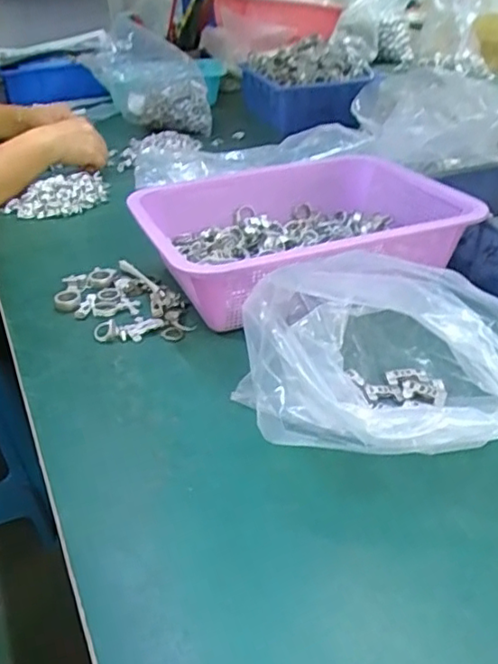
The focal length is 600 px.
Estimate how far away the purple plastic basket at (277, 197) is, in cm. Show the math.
Edges: (165, 264), (487, 205)
True size ≈ 33.5 cm
Size in the image = √((487 - 165)² + (264 - 205)²) = 327 px
Distance = focal length · true size / size in the image = 600 · 33.5 / 327 = 61.5 cm
